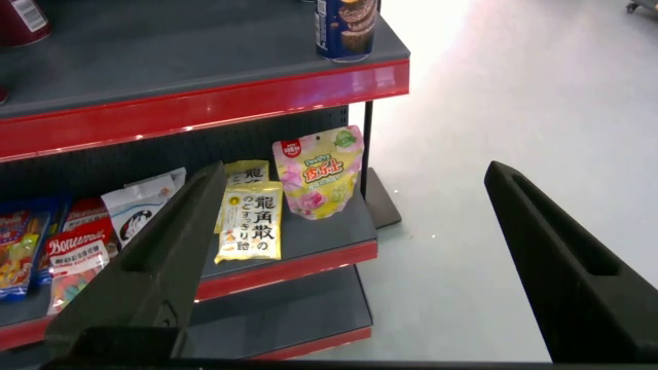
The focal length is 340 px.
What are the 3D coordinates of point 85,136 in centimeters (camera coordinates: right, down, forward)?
(-25.0, -5.2, 34.9)

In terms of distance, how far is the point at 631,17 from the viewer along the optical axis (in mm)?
2323

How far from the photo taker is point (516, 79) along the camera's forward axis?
196.7cm

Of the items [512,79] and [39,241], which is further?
[512,79]

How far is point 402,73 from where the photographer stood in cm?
40.2

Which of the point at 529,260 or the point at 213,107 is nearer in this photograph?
the point at 529,260

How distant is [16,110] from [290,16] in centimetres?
32.7

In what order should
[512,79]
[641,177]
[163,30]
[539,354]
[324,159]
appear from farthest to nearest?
[512,79] > [641,177] > [539,354] > [324,159] > [163,30]

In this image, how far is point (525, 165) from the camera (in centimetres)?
159.9

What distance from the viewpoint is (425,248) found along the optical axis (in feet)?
4.452

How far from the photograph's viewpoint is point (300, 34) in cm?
42.7

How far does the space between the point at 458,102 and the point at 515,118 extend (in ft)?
1.006

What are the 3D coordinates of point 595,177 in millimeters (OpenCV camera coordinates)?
(1245, -43, 1559)

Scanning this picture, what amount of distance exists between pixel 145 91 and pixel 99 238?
0.465 meters

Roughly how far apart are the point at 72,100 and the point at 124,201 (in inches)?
16.97

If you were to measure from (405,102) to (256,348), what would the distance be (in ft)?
4.702

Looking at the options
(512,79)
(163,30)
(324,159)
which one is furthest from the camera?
(512,79)

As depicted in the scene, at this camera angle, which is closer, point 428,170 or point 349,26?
point 349,26

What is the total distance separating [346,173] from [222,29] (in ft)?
1.210

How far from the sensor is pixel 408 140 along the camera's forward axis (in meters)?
1.696

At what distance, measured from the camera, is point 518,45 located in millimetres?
2149

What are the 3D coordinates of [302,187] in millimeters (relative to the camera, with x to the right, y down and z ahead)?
(-50, 3, 698)

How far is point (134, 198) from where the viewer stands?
72.5 cm
